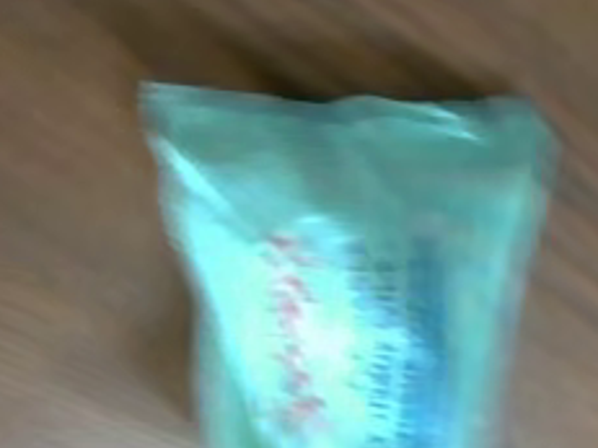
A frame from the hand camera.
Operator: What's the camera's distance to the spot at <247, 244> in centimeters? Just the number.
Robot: 15.5
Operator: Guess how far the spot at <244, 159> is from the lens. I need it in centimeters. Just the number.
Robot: 15.7
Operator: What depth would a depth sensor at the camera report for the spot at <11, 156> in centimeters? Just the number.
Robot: 16.7
